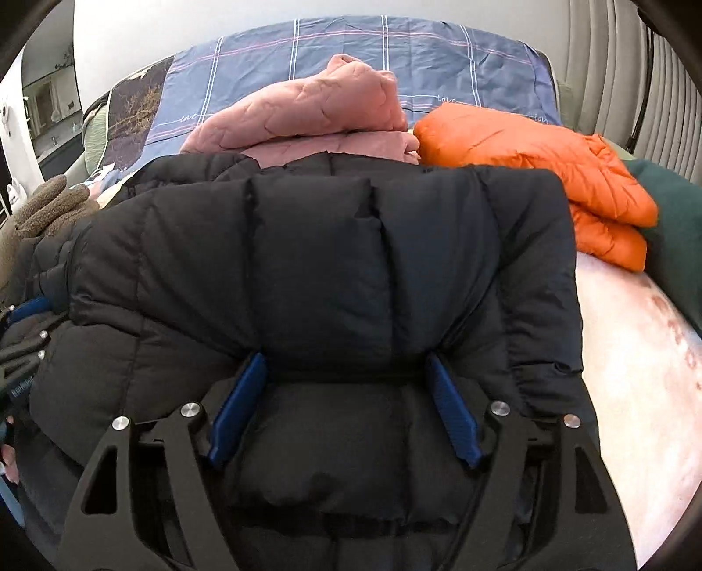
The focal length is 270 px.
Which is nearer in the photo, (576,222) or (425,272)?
(425,272)

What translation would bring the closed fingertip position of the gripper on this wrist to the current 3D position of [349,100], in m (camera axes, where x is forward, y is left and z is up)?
(0.052, 0.001, 0.188)

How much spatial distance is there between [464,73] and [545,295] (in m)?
0.970

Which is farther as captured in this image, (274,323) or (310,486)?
(274,323)

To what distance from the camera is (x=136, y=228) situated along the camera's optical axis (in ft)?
0.320

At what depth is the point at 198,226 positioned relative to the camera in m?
0.098

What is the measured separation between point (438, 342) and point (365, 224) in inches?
2.19

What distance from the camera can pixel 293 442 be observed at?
0.080m

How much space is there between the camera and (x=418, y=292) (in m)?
0.101

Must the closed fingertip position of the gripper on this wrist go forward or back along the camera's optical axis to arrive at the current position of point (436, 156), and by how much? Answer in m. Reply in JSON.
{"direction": "forward", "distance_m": 0.110}

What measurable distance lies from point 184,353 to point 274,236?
6.3 cm

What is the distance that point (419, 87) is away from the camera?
0.672 m

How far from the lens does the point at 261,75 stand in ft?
2.216

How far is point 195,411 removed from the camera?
0.215 ft

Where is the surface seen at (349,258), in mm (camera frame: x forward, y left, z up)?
(100, 0, 10)

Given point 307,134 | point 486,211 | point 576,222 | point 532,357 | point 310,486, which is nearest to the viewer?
point 310,486

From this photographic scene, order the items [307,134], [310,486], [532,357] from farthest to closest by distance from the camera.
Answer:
1. [307,134]
2. [532,357]
3. [310,486]

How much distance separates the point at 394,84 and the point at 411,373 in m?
0.221

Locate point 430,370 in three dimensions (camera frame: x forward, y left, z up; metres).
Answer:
(0.100, -0.032, -0.033)

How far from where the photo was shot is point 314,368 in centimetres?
10.6

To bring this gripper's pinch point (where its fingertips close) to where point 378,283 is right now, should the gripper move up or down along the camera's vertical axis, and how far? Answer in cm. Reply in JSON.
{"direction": "up", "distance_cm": 3.8}

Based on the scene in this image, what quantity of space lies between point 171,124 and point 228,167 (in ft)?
2.957

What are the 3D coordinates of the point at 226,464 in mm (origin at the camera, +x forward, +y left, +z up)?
(61, 37, -53)

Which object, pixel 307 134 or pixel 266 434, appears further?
pixel 307 134

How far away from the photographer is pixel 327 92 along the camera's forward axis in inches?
6.86

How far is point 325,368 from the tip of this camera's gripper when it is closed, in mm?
26

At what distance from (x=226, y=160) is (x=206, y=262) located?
103 mm
